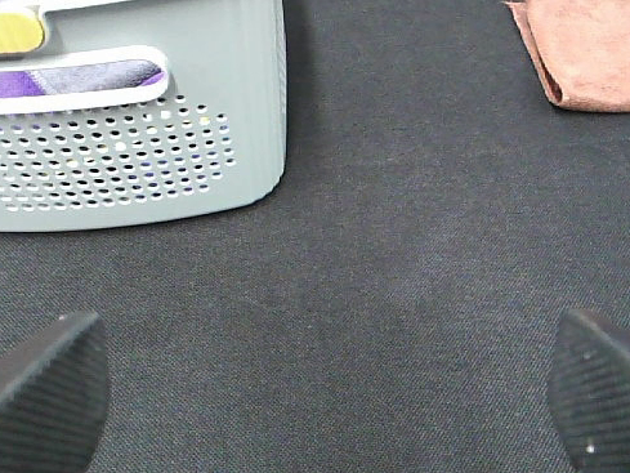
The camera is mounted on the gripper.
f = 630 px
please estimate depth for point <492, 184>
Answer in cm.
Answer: 44.5 centimeters
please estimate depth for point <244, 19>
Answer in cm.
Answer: 31.1 centimeters
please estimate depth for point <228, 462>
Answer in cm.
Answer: 34.5 centimeters
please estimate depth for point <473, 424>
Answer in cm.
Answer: 35.1 centimeters
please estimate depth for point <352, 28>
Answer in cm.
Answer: 55.4 centimeters
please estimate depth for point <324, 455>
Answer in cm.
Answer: 34.5 centimeters
